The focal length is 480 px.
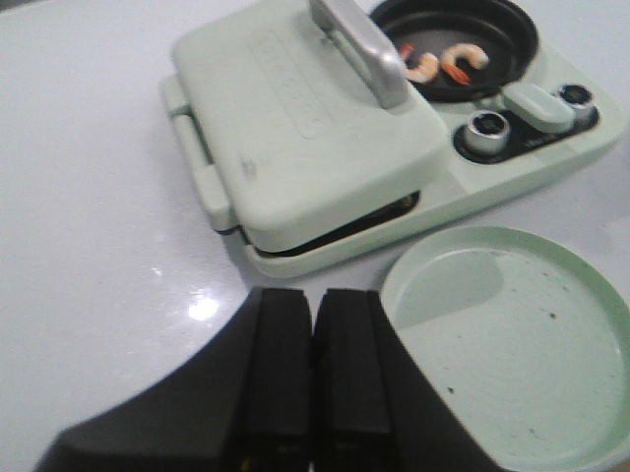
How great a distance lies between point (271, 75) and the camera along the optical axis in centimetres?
40.6

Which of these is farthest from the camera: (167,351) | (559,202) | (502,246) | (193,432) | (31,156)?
(31,156)

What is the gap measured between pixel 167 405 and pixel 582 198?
1.504 feet

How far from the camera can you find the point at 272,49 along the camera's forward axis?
0.426m

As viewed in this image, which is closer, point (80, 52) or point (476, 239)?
point (476, 239)

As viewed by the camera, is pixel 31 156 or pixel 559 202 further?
pixel 31 156

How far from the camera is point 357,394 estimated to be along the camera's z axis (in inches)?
3.06

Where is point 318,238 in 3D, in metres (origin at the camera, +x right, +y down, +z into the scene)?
(0.002, 0.018, 0.359)

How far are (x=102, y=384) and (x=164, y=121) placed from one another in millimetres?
294

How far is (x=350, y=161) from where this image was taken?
33.6 centimetres

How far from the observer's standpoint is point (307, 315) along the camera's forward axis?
0.105 meters

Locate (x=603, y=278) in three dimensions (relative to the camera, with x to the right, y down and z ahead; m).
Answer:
(0.219, 0.049, 0.370)

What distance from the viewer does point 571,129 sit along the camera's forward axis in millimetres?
411

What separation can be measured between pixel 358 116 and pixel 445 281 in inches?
5.99

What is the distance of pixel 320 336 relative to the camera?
10.4cm

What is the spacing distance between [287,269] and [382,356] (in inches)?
10.88

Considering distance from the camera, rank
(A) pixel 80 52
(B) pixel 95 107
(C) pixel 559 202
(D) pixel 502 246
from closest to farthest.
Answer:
1. (D) pixel 502 246
2. (C) pixel 559 202
3. (B) pixel 95 107
4. (A) pixel 80 52

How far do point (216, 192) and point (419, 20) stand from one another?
0.321 m

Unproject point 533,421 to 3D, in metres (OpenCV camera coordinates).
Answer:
(0.146, 0.140, 0.328)

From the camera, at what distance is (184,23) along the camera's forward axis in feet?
2.181

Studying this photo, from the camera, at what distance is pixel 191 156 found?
399 mm

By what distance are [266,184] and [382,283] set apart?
136 millimetres

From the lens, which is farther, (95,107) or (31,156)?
(95,107)
